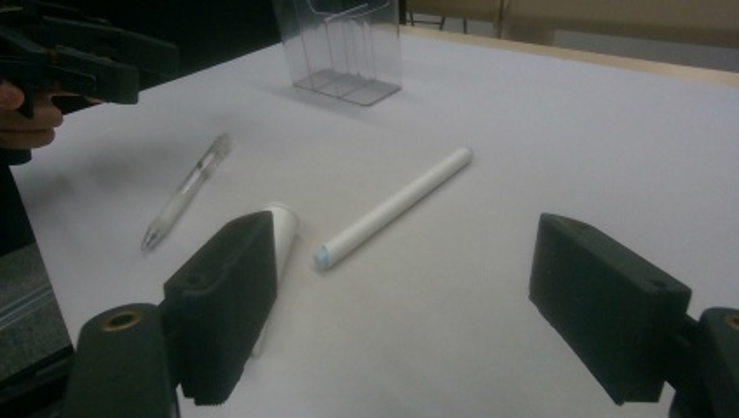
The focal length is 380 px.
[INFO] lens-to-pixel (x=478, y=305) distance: 19.0cm.
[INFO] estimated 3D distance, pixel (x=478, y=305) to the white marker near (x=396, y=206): 8.2cm.
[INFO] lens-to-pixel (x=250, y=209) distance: 27.3cm.
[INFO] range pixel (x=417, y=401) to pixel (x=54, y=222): 29.6cm.
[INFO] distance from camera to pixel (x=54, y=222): 28.5cm.
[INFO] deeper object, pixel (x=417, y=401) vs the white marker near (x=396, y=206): The white marker near (x=396, y=206).
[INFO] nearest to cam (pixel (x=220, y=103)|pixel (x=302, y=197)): Pixel (x=302, y=197).
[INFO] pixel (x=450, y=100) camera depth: 37.7cm.
